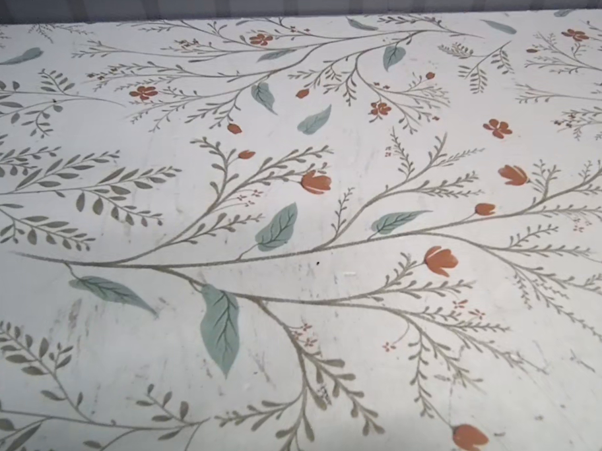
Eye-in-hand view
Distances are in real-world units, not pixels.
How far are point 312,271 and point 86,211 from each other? 112 mm.
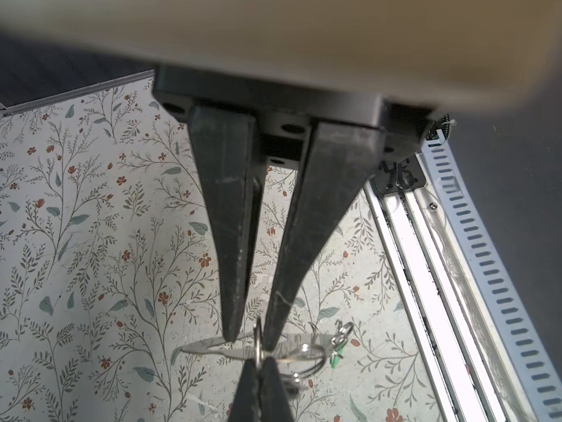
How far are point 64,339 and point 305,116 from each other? 461 mm.
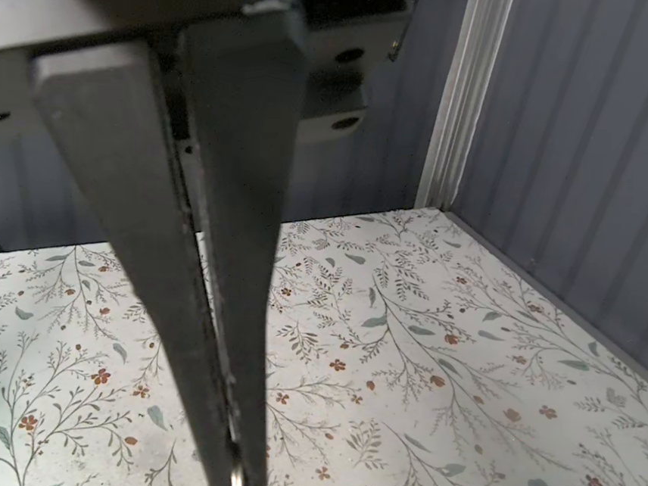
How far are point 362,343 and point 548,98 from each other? 424 mm.
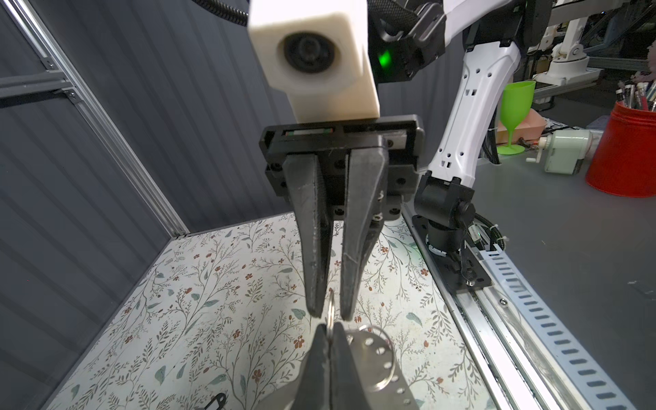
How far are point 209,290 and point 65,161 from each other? 432 mm.
